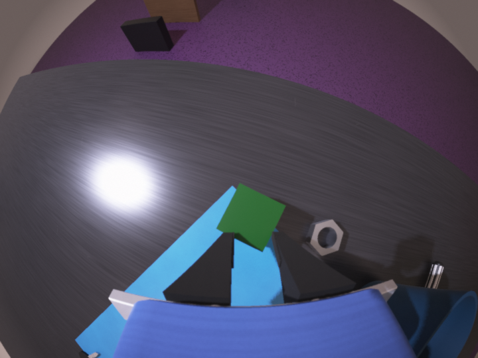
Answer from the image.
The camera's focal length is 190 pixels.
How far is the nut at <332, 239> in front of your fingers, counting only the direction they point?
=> 1.5 centimeters
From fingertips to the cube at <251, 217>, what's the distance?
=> 1.1 centimeters
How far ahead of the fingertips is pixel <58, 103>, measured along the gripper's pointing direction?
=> 14.1 centimeters
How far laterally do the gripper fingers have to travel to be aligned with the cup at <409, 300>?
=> right by 10.0 centimeters
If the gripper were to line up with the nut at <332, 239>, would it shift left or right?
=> right
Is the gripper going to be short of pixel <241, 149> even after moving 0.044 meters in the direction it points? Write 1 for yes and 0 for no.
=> 1
